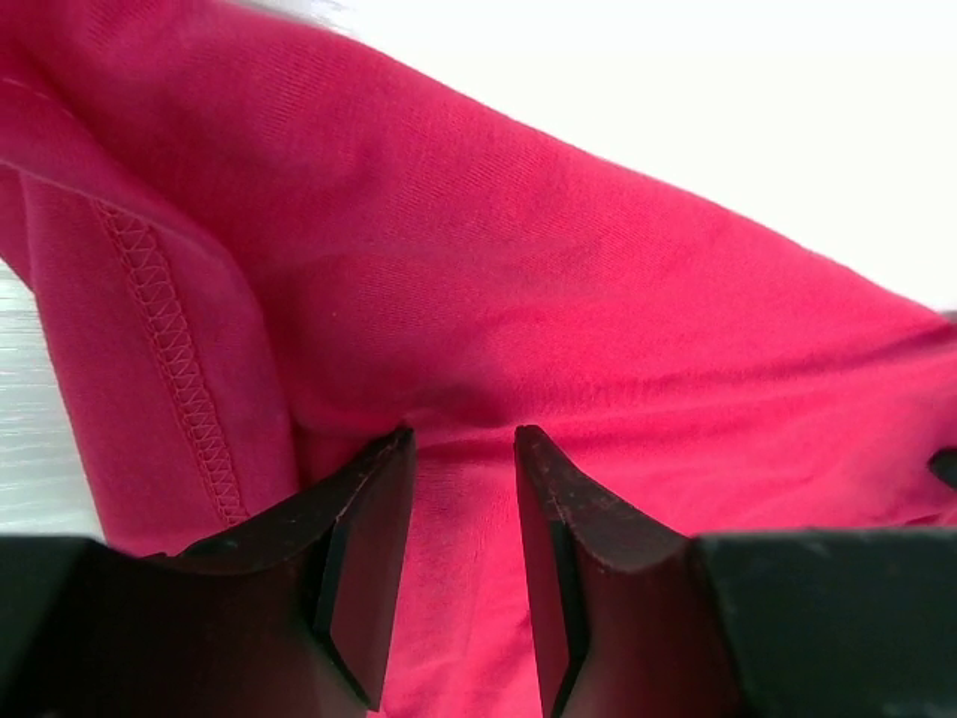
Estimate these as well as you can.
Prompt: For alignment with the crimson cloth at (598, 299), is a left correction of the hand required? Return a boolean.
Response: False

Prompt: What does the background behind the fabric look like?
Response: Plain, bright whitish surface

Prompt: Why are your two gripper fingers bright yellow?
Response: My gripper fingers aren't yellow; they're black.

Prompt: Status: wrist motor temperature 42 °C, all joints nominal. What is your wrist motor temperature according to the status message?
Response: My wrist motor temperature is 42 °C.

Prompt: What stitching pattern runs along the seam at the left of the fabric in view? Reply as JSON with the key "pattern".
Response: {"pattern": "zigzag"}

